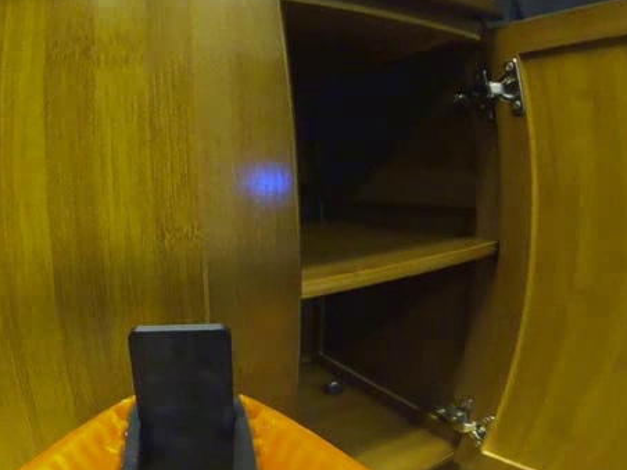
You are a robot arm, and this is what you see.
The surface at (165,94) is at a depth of 0.15 m.
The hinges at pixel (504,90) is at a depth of 0.35 m.
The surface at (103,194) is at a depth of 0.15 m.
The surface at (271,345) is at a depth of 0.17 m.
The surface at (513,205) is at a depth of 0.38 m.
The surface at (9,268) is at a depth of 0.14 m.
